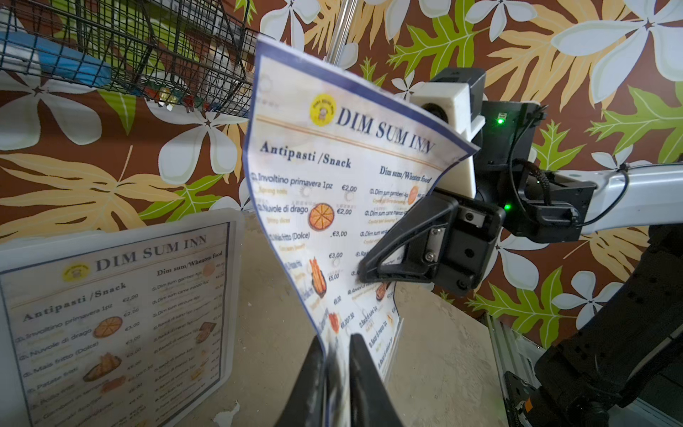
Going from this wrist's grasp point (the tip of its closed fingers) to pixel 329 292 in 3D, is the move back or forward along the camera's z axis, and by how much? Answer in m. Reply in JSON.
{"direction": "forward", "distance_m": 0.021}

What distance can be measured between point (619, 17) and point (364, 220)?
2.476 feet

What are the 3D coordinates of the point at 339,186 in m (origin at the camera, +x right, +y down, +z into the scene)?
(0.000, -0.011, 0.116)

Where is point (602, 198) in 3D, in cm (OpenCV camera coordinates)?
(26.0, -1.1, 23.6)

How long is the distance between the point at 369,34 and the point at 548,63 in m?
0.457

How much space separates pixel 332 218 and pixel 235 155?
56.9 cm

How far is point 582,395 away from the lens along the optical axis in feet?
1.144

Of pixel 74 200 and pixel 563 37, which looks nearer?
pixel 74 200

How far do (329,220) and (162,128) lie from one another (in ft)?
1.530

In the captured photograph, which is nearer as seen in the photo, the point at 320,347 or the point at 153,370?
the point at 320,347

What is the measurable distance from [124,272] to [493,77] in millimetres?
771

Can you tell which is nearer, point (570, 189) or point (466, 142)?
point (466, 142)

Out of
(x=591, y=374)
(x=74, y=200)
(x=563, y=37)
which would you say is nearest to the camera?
(x=591, y=374)

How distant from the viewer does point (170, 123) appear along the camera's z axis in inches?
17.26

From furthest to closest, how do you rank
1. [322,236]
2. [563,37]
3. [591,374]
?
[563,37] > [591,374] > [322,236]

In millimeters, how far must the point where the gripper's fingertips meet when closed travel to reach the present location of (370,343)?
56

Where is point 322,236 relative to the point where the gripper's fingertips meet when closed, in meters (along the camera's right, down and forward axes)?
(-0.009, -0.039, 0.020)

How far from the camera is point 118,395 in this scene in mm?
198

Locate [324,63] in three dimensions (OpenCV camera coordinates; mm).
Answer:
(-5, -47, 81)

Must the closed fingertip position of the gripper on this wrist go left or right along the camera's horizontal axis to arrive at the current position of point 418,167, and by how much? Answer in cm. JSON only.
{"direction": "right", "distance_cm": 4.9}

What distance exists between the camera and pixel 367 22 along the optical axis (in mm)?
703

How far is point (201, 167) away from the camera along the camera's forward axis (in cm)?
53.5

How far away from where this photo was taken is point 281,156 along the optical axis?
8.9 centimetres

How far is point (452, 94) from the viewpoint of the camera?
14.4 cm

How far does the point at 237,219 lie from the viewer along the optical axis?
25.1 centimetres

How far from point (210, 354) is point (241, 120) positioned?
0.473 metres

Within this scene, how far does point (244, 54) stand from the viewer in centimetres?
47.4
